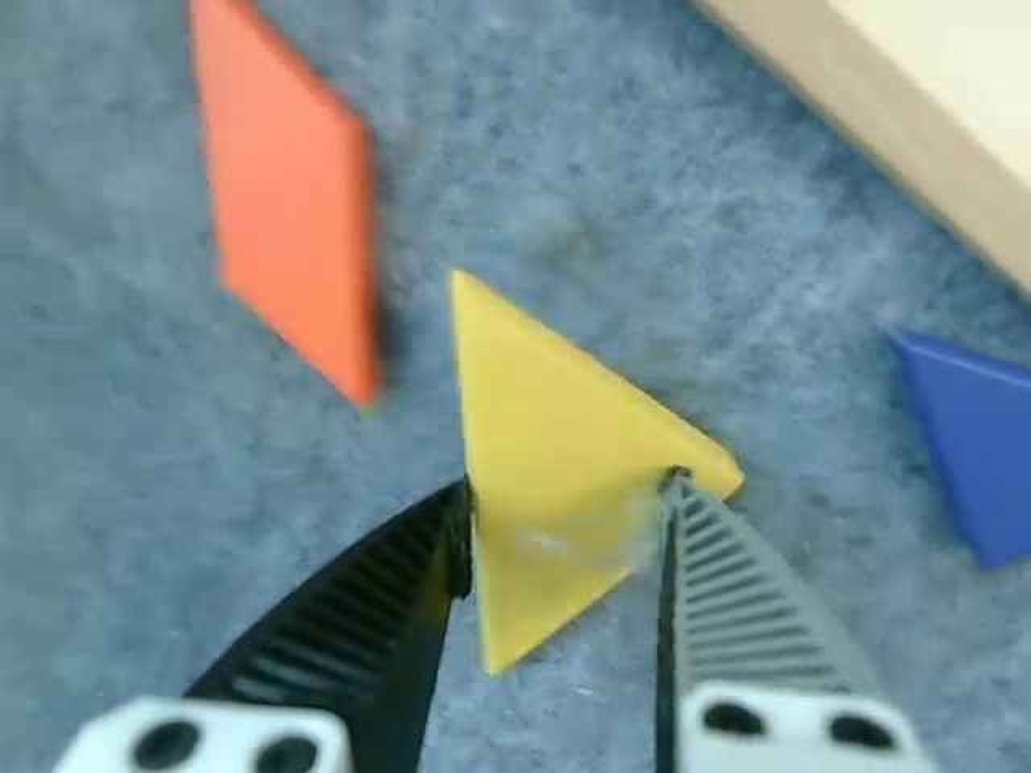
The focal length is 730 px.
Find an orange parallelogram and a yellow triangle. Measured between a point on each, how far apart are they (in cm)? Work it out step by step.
Orange parallelogram: pixel (290, 242), depth ≈ 12.4 cm
Yellow triangle: pixel (558, 453), depth ≈ 12.7 cm
Offset in the image plane ≈ 5.8 cm
Depth offset = 12.7 - 12.4 = 0.3 cm
Straight-line distance = √(offset in the image plane² + depth offset²) = √(5.8² + 0.3²) = 5.8 cm
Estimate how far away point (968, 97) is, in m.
0.106
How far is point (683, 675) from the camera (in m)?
0.081
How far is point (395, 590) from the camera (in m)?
0.101
